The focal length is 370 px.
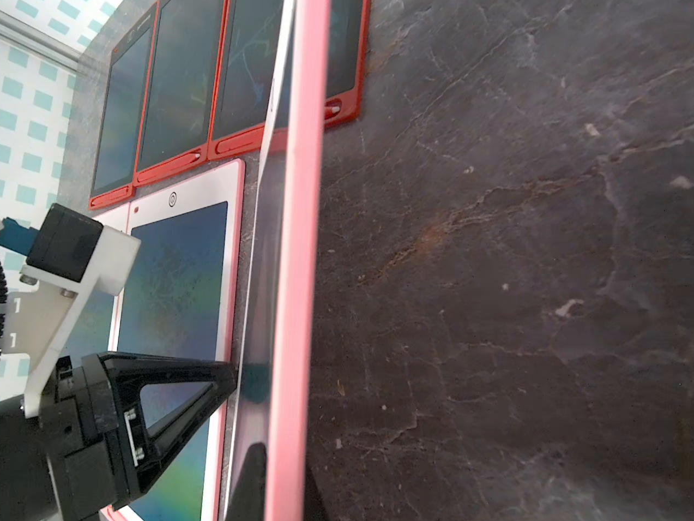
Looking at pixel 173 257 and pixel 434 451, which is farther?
pixel 173 257

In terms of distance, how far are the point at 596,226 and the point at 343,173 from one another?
4.48 inches

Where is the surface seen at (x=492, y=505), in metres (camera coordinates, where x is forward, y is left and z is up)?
(0.146, -0.052, -0.084)

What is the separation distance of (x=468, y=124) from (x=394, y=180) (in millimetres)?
38

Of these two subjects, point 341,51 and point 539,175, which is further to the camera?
point 341,51

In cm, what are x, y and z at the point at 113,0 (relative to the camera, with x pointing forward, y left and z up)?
(55.1, 38.8, 40.5)

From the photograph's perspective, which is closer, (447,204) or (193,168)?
(447,204)

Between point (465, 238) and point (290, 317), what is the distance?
0.402ft

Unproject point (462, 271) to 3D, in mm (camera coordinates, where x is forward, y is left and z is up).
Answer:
(165, -46, -4)

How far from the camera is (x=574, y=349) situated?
14.0cm

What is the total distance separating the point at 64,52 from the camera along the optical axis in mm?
638

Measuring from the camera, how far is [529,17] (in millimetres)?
166

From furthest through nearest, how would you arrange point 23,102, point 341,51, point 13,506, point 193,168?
point 23,102, point 193,168, point 341,51, point 13,506

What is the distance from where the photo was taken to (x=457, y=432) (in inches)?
6.12

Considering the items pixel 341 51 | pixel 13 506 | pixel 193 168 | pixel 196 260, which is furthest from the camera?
pixel 193 168

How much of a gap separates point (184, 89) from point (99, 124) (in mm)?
252

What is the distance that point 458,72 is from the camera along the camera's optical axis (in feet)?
0.590

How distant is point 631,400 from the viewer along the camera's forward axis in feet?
0.429

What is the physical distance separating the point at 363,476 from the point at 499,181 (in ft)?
0.444

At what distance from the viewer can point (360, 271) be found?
0.192m

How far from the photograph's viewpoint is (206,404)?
0.207 metres

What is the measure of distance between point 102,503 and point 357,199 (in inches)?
7.01

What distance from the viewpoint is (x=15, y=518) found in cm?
13.7
